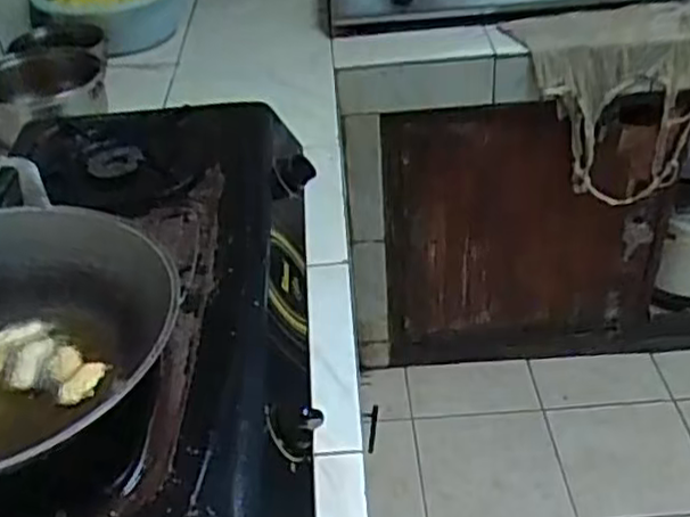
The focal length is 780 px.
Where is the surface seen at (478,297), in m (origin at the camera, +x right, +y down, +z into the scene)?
(0.300, 0.090, 1.748)

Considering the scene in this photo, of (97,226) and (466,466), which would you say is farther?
(466,466)

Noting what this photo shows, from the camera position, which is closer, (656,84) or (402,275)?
(656,84)

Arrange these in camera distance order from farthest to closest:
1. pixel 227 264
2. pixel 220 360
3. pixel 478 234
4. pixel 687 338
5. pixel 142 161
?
pixel 687 338 → pixel 478 234 → pixel 142 161 → pixel 227 264 → pixel 220 360

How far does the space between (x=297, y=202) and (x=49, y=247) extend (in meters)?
0.35

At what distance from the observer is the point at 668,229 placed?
178.2cm

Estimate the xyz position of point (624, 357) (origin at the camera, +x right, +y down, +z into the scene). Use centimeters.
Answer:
(66.0, 23.5, 183.8)

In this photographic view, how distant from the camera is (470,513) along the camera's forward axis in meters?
1.52

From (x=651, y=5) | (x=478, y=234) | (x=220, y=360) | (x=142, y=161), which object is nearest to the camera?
(x=220, y=360)

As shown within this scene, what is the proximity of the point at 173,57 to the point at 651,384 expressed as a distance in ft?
4.06

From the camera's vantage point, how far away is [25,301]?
2.227 feet

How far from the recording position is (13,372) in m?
0.61

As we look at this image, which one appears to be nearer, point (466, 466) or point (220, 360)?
point (220, 360)

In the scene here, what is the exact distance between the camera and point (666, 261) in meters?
1.81

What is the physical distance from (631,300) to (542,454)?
17.13 inches

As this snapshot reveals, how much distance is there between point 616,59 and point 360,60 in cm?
46.6

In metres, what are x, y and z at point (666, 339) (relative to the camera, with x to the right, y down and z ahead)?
(0.755, 0.193, 1.831)

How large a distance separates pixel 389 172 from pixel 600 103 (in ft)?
1.36

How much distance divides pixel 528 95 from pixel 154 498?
1.14 meters

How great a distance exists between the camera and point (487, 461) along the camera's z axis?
1607 millimetres

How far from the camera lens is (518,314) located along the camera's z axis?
1789 mm

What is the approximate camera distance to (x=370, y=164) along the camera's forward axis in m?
1.46

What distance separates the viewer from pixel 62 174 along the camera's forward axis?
0.95 metres
